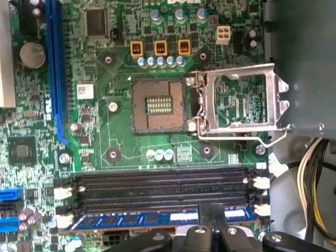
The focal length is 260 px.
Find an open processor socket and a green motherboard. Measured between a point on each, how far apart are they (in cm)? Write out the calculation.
Open processor socket: pixel (157, 105), depth ≈ 20.7 cm
Green motherboard: pixel (112, 136), depth ≈ 20.7 cm
Difference in the image plane ≈ 4.4 cm
Depth difference = 20.7 − 20.7 = 0.0 cm
Distance = √(difference in the image plane² + depth difference²) = √(4.4² + 0.0²) = 4.4 cm
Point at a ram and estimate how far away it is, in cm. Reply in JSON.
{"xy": [146, 219], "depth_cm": 18.9}
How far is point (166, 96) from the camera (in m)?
0.205
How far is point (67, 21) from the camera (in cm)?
20.4
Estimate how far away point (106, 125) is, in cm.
20.7
